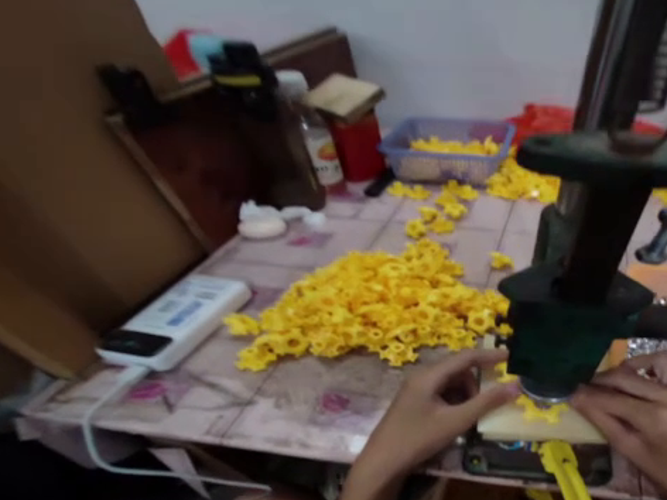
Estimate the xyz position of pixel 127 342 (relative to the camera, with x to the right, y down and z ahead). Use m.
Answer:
(-0.184, 0.120, 0.482)

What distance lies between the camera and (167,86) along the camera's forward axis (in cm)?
62.6

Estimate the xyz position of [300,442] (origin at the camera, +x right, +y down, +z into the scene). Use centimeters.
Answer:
(-3.3, 20.9, 36.0)

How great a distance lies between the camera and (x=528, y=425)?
278 millimetres

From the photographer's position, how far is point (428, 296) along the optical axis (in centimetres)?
45.0

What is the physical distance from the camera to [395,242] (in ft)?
2.085

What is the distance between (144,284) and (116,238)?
77mm

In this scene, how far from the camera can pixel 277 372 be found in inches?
17.47

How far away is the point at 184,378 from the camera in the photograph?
461 mm

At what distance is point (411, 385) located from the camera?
0.308m

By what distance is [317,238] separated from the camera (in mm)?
681

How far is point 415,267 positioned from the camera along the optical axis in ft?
1.656

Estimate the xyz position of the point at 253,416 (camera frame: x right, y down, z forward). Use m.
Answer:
(-0.072, 0.192, 0.398)
